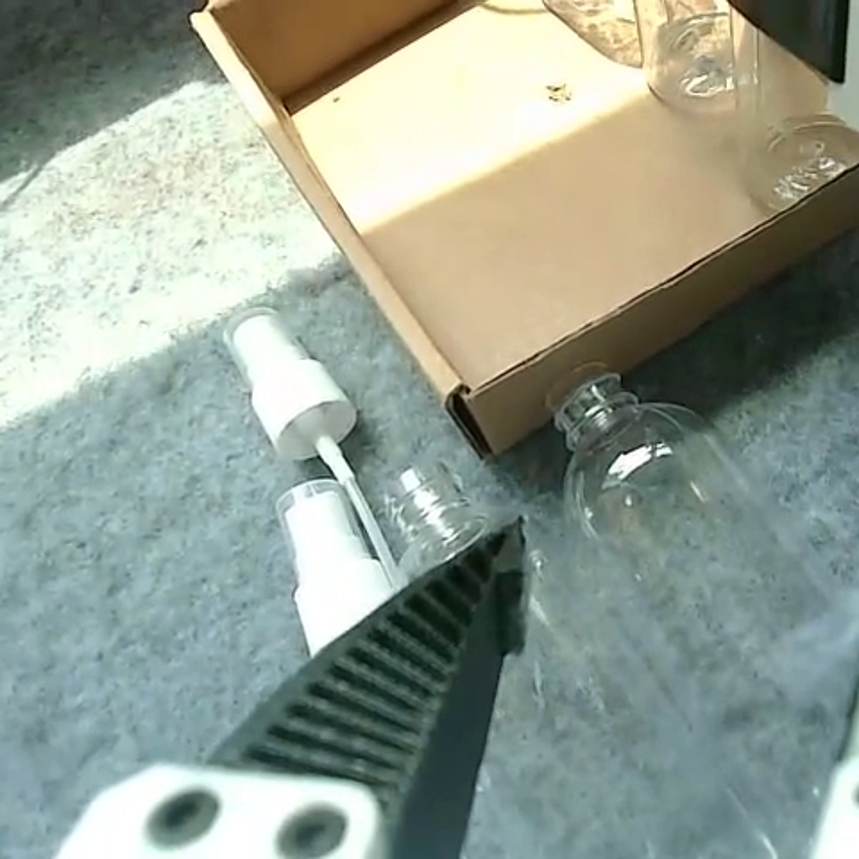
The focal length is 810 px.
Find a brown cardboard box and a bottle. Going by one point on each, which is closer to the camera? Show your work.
Brown cardboard box: at (539, 222), depth ≈ 23.7 cm
Bottle: at (754, 643), depth ≈ 18.8 cm
Depths: 18.8 < 23.7
Closer to the camera: bottle
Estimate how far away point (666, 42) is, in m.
0.25
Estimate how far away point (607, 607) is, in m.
0.20
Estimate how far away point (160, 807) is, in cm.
7.5
